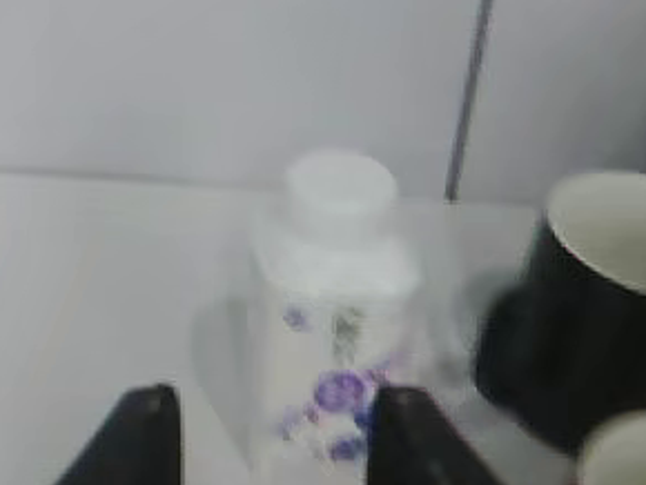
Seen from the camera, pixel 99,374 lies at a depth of 47.1 cm.
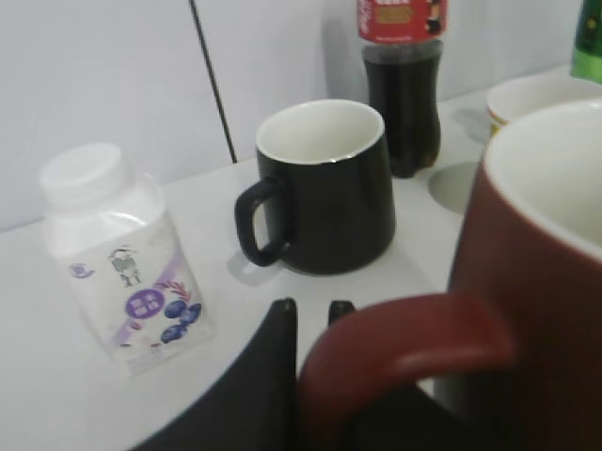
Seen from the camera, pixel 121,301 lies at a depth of 23.2 cm.
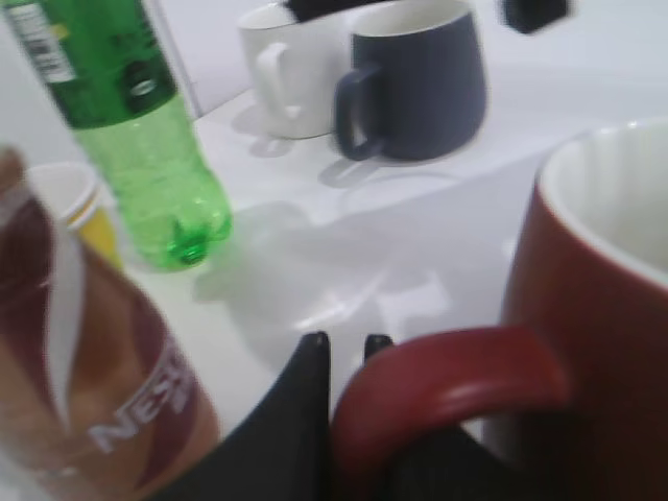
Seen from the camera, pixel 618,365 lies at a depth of 6.6 cm.
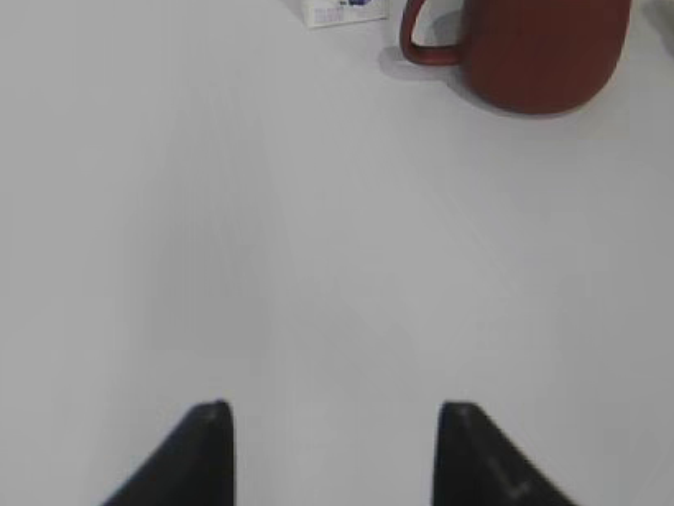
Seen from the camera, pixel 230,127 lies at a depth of 45.0 cm.
